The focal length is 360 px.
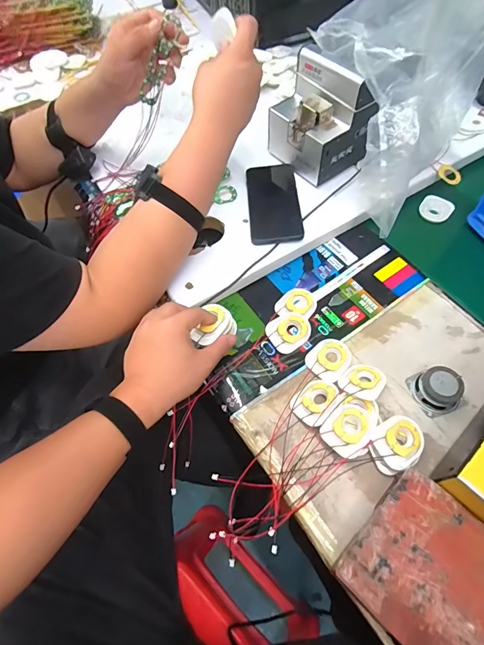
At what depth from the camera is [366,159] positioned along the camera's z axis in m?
0.48

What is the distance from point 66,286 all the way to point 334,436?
0.35m

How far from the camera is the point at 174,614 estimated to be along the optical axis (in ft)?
1.32

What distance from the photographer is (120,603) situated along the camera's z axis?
15.73 inches

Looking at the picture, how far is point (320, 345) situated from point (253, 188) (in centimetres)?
28.7

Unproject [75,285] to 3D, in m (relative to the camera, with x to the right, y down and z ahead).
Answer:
(-0.191, -0.042, 0.415)

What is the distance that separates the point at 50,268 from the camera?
0.40m

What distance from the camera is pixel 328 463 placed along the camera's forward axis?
0.40m

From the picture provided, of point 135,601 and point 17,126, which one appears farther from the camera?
point 17,126

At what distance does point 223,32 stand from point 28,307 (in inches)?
16.35

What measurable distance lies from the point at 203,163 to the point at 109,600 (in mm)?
519

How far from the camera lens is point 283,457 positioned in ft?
1.34

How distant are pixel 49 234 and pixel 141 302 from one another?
1.582ft

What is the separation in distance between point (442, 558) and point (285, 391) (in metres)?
0.22

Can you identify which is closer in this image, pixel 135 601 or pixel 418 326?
pixel 135 601

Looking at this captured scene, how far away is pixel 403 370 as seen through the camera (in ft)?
1.53

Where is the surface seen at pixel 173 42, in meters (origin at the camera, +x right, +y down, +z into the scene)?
(-0.097, -0.395, 0.511)

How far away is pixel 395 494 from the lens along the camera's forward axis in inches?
14.16

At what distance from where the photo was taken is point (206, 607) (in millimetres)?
518

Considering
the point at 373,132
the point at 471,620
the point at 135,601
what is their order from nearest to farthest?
the point at 471,620 < the point at 135,601 < the point at 373,132

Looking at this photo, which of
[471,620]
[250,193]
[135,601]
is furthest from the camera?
[250,193]

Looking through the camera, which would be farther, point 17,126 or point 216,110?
point 17,126

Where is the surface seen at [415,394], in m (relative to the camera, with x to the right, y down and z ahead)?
(0.213, 0.089, 0.446)
